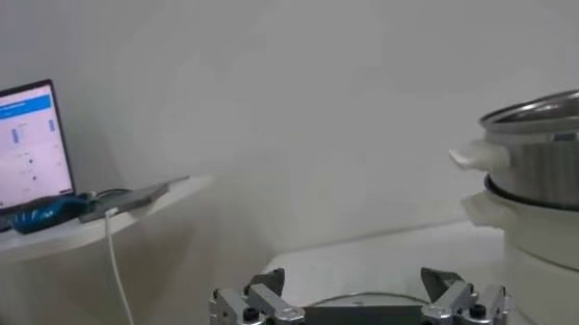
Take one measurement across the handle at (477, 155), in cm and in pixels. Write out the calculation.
True size: about 5.8 cm
Opposite edges: (449, 155), (509, 155)
Size in the image = 509 - 449 = 60 px
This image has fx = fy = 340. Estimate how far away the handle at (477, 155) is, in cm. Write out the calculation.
Distance = focal length * true size / size in the image = 340 * 5.8 / 60 = 32.9 cm
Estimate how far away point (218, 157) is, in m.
0.72
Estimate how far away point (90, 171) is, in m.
0.77
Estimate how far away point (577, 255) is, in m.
0.28
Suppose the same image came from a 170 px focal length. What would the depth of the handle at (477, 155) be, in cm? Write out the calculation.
Distance = focal length * true size / size in the image = 170 * 5.8 / 60 = 16.4 cm
